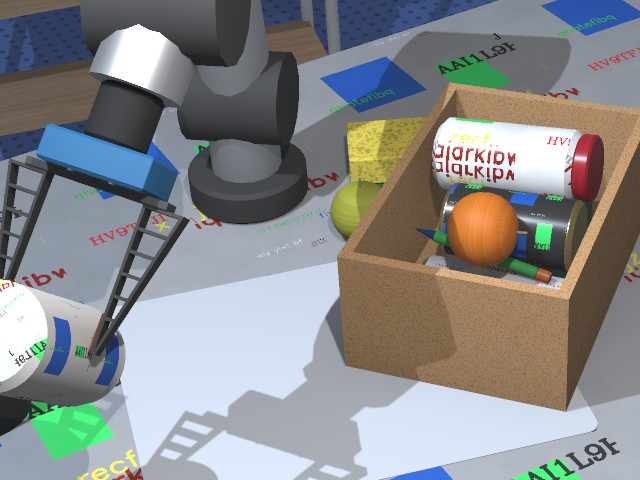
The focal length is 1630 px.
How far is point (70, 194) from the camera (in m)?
1.70
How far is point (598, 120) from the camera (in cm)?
154.1
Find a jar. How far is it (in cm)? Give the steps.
Position in the image: (518, 158)
Opposite edges: (432, 151), (602, 168)
Apparent size = √((602 − 432)² + (168 − 151)²) = 171 px
True size ≈ 15.5 cm
Depth = focal length × true size ÷ apparent size = 1630 × 15.5 ÷ 171 = 147.7 cm
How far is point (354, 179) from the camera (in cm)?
165.7
